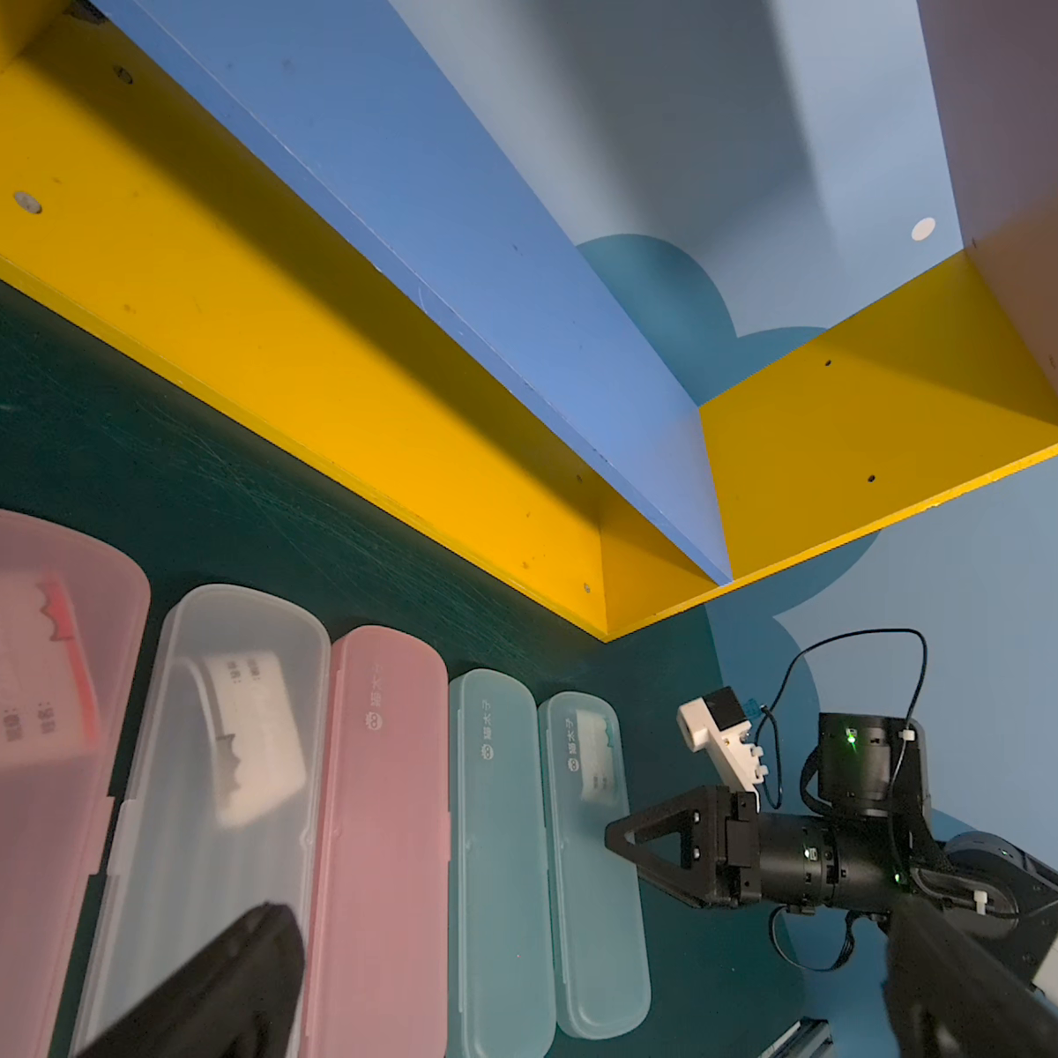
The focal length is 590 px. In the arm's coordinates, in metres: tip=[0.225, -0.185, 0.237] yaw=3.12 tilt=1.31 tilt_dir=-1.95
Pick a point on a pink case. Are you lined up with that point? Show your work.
Pink case: at (385, 828)
Spot straight below the gripper: (71, 995)
Error right in the image ~ 0.106 m
Error up in the image ~ 0.075 m
Image right, in the arm's axes = (cos(yaw), sin(yaw)) = (cos(3.12), sin(3.12)) = (-1.000, 0.022)
Image up, in the arm's axes = (-sin(yaw), cos(yaw)) = (-0.022, -1.000)
Move = error right * image right + error up * image up = 0.106 * (-1.000, 0.022) + 0.075 * (-0.022, -1.000) = (-0.108, -0.073) m
Goal = tip + move = (0.225, -0.185) + (-0.108, -0.073) = (0.117, -0.258) m
Distance to move = sqrt((-0.108)**2 + (-0.073)**2) = 0.130 m
Lined up (within 0.02 m)? 0.130 >= 0.02, so no
